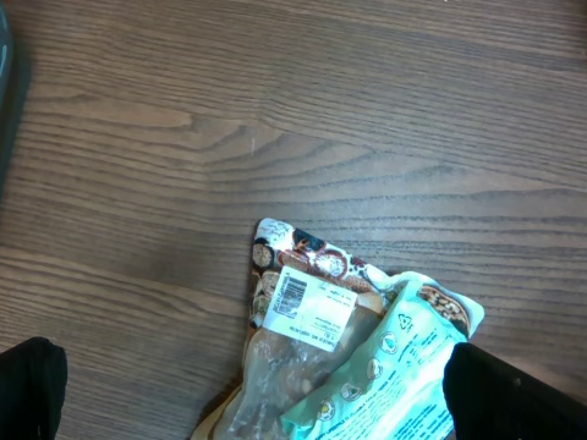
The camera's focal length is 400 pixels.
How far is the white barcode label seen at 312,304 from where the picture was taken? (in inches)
9.4
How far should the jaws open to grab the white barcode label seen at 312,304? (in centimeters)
4.7
